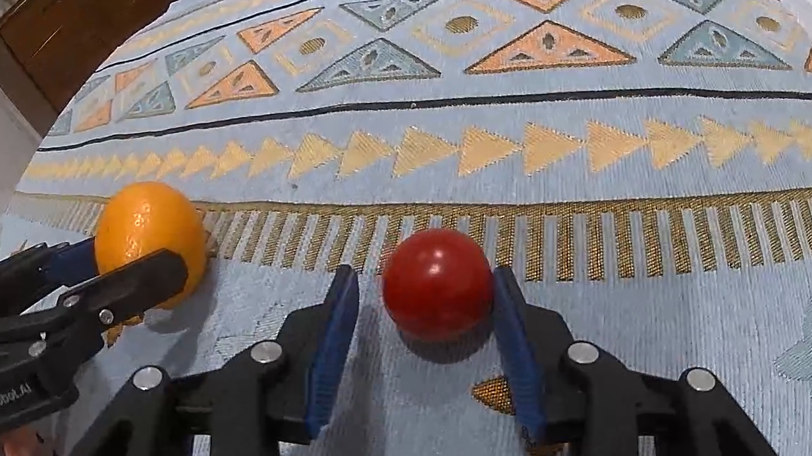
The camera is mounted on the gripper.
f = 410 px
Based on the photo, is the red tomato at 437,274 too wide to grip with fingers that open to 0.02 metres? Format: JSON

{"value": true}

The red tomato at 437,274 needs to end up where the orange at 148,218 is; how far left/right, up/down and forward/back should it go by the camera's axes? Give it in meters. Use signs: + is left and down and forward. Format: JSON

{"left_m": 0.114, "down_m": -0.010, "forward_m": 0.030}

